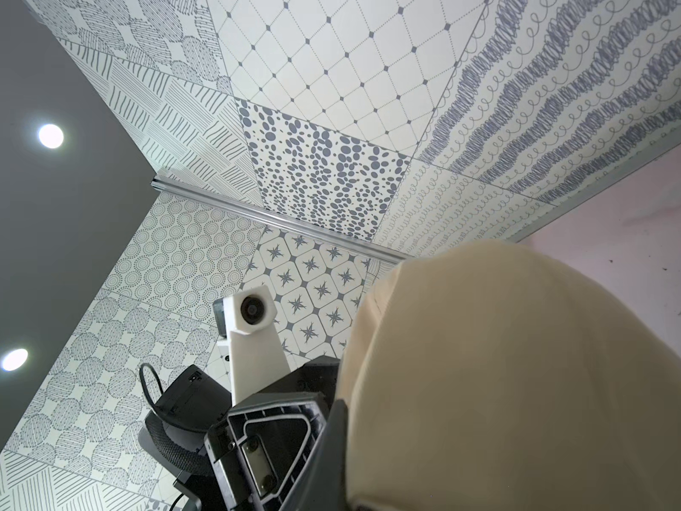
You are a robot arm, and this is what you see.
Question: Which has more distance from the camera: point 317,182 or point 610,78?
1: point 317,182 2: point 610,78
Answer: 1

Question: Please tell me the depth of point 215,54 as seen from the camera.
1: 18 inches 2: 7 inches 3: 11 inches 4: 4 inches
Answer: 1

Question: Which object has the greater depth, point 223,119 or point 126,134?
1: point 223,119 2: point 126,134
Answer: 2

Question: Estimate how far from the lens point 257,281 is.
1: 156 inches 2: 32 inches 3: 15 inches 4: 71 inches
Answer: 2

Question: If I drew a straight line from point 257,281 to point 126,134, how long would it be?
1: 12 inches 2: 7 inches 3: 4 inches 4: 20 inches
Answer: 4

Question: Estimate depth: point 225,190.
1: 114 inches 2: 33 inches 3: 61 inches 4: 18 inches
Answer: 2

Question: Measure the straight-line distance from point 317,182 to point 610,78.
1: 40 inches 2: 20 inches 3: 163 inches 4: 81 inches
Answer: 2

